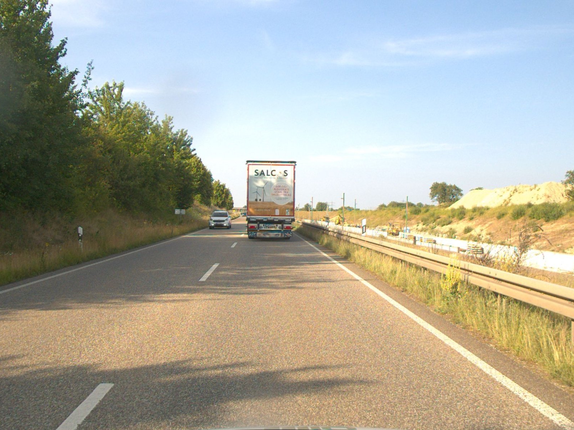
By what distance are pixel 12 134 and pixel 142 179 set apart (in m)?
23.0

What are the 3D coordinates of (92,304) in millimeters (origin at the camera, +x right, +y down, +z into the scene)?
(-3266, 1432, 9709)

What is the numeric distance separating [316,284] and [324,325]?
4.39m

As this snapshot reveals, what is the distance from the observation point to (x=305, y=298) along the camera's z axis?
1048 centimetres

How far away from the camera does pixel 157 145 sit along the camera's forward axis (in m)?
52.8

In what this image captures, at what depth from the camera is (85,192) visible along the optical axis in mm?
34543

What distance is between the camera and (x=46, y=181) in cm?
2562

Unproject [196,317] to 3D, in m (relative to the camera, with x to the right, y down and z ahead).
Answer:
(-1.33, 1.44, 8.50)

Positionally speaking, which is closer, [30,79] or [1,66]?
[1,66]

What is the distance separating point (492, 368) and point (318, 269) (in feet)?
32.9

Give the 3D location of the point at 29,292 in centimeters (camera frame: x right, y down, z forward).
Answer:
(-501, 144, 1124)

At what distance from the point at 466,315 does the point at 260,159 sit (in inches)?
860

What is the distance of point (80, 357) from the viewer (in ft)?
20.2

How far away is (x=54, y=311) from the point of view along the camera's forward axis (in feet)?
29.3

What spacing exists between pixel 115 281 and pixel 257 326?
601 cm

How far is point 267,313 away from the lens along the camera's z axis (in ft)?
29.4

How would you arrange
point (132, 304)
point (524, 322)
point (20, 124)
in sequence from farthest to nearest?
point (20, 124) > point (132, 304) > point (524, 322)

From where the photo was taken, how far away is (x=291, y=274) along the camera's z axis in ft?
48.2

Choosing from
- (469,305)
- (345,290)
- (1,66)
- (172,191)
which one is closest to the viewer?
(469,305)

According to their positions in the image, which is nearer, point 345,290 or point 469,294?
point 469,294

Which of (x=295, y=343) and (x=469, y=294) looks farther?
(x=469, y=294)

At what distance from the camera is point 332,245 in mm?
24497

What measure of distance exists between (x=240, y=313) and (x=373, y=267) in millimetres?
6934
